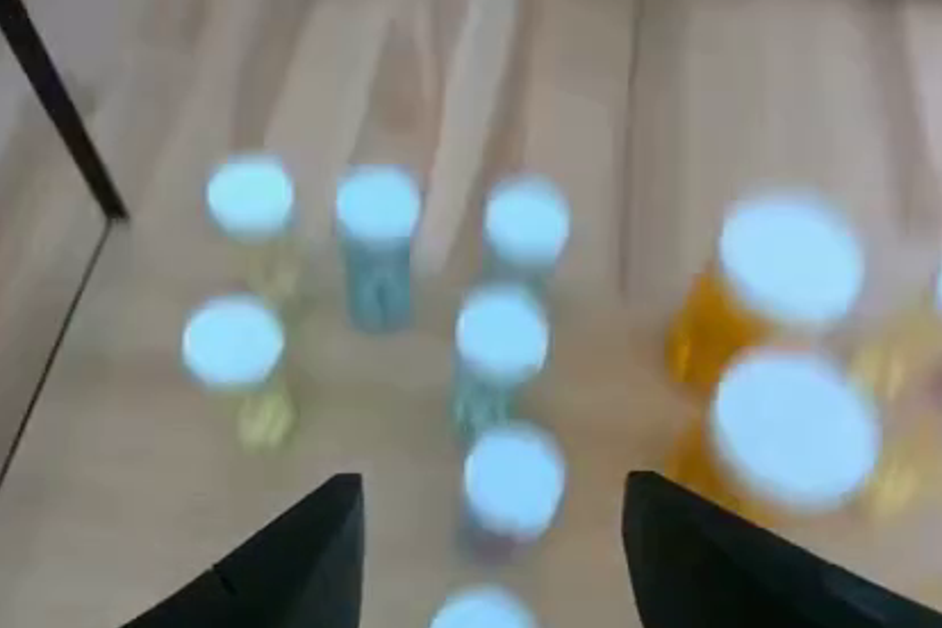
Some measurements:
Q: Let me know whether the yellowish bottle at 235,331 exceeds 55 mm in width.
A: No
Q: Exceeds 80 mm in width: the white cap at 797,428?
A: No
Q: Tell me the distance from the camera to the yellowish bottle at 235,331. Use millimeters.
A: 208 mm
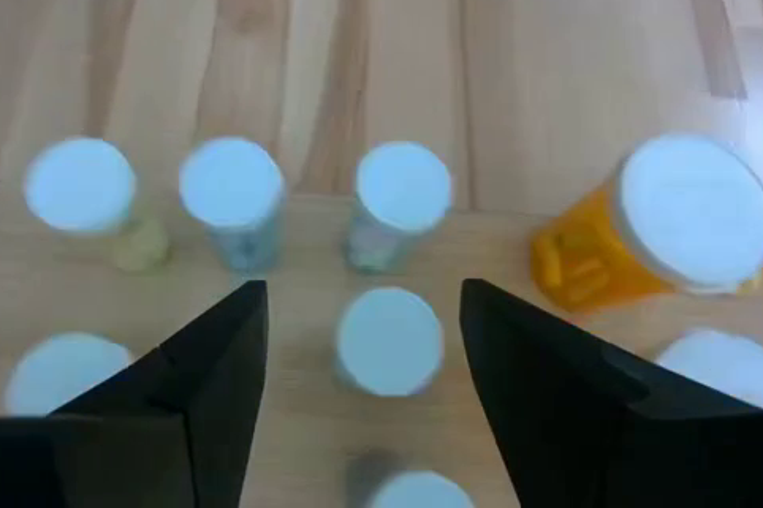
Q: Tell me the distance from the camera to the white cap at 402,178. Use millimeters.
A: 141 mm
